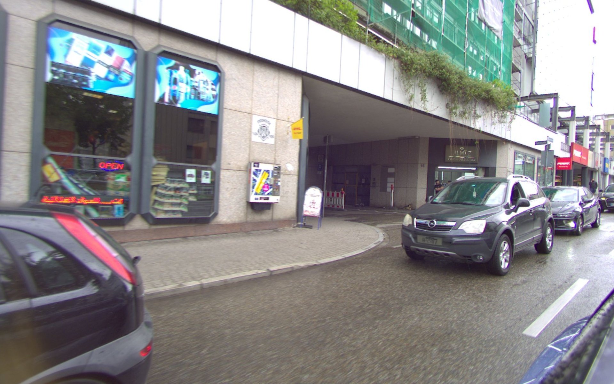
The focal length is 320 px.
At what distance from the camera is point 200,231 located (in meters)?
7.78

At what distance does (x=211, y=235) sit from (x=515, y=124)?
18.6 metres

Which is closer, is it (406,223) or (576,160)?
(406,223)

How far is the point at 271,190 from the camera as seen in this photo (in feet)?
28.5

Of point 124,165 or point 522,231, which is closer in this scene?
point 522,231

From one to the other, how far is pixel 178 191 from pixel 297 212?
379 centimetres

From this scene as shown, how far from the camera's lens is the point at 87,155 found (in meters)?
6.27

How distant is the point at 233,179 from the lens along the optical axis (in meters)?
8.31

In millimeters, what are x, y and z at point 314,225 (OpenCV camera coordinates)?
(351, 1115, 9931)

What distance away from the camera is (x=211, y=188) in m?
7.83

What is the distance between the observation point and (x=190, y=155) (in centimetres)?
1022

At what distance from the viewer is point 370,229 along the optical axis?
34.6ft

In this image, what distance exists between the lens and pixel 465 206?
586 cm

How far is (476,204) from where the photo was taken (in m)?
5.99

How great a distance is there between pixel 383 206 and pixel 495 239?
1573 centimetres

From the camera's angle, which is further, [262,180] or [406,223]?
[262,180]

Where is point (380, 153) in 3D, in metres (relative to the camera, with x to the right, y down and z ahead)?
(5.11, -2.21, 21.07)

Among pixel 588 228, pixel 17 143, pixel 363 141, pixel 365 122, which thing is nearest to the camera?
pixel 17 143

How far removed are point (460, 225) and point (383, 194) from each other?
15.7 metres

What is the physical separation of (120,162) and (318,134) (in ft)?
50.2

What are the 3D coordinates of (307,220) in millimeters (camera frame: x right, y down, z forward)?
(161, 1086, 11074)

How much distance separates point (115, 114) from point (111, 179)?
1290mm

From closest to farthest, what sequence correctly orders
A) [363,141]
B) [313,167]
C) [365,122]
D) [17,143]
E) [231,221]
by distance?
[17,143]
[231,221]
[365,122]
[363,141]
[313,167]
